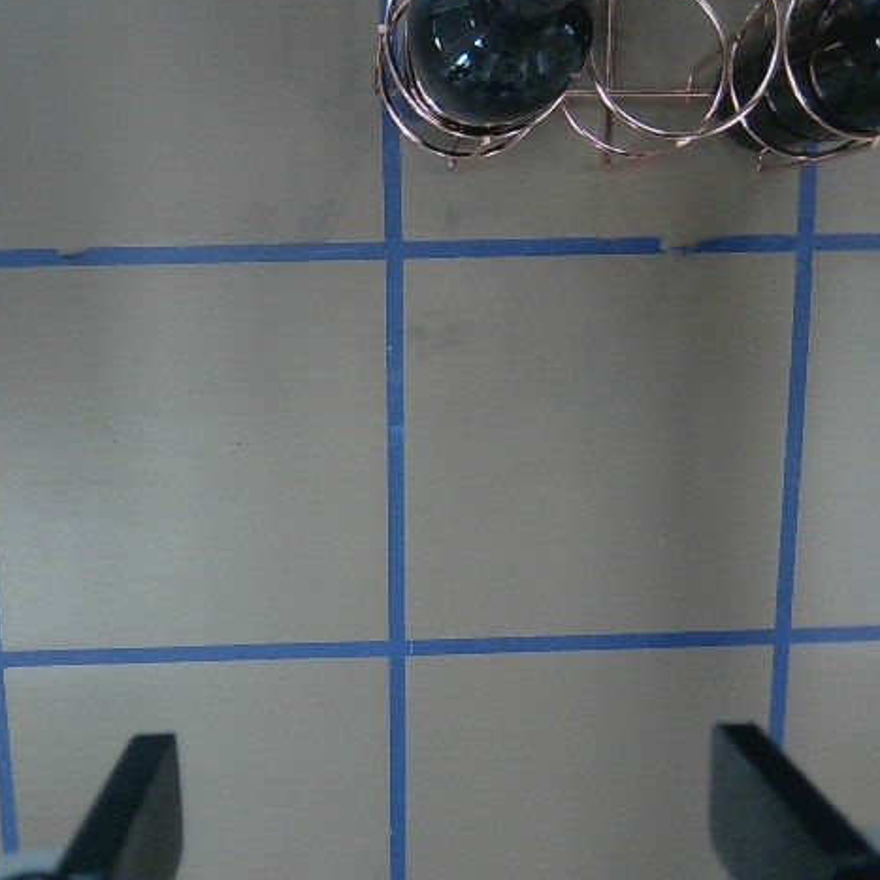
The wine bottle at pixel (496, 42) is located 24.6 centimetres from the end effector's fingertips.
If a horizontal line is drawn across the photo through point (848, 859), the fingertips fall above it.
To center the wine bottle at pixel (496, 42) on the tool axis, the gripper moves 3.1 centimetres right and 18.1 centimetres up.
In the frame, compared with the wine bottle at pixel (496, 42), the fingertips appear lower.
